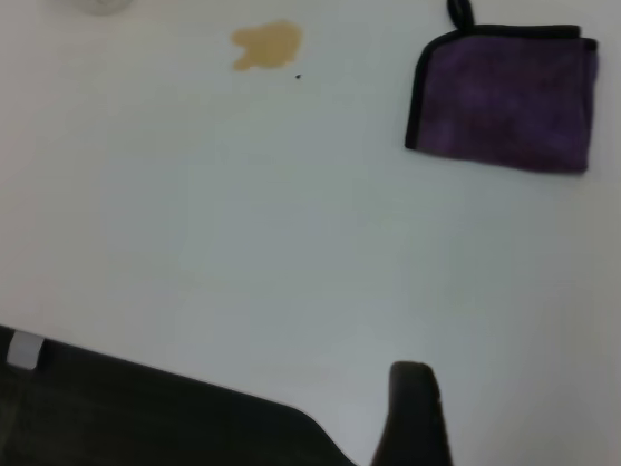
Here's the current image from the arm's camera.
Depth of the purple rag from the viewer? about 493 mm
For a two-finger grasp, how wide is the purple rag? about 126 mm
How far does the stain at (270, 45) lie from the point of view of this shot? about 544 mm
Measure how far the purple rag at (503, 95) and the stain at (270, 45) are from each other. about 186 mm
